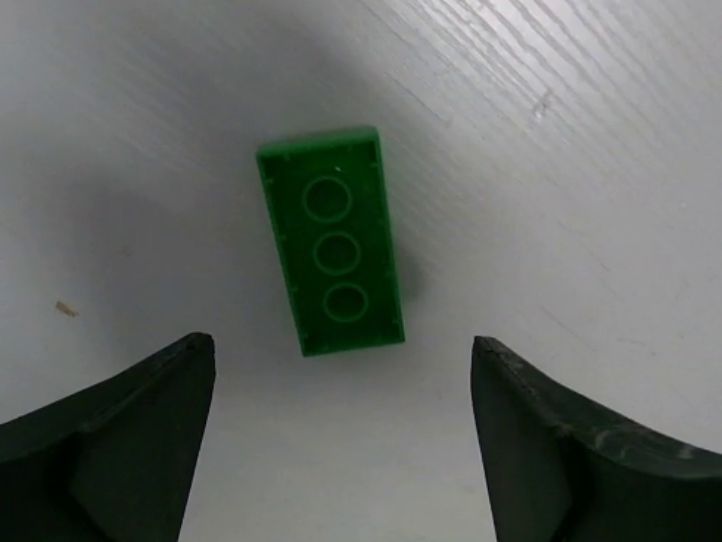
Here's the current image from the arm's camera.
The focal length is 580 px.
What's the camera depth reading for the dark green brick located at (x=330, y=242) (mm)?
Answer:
160 mm
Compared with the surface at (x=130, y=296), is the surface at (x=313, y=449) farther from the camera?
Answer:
Yes
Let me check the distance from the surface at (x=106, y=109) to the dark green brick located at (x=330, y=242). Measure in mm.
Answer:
69 mm
